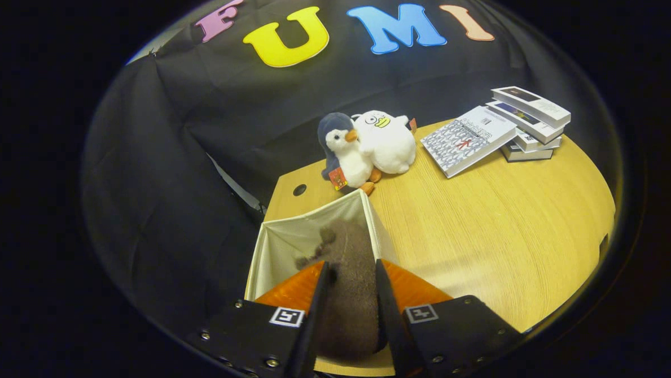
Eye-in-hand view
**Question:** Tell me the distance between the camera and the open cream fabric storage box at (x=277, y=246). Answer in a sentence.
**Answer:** The depth is 30.1 centimeters.

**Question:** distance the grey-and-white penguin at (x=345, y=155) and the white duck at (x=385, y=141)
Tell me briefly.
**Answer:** Straight line: 10.3 centimeters.

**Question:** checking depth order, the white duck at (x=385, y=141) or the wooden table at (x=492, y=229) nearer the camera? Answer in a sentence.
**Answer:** The wooden table is nearer.

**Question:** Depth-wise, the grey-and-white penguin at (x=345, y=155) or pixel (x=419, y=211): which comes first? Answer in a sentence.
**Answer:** Pretty sure it's pixel (x=419, y=211).

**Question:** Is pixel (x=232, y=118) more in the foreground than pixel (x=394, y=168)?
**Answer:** no

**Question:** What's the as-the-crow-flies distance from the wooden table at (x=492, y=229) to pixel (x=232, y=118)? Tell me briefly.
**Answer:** Roughly 97.1 centimeters in a straight line.

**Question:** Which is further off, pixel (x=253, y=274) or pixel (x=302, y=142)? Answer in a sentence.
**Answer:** My answer is pixel (x=302, y=142).

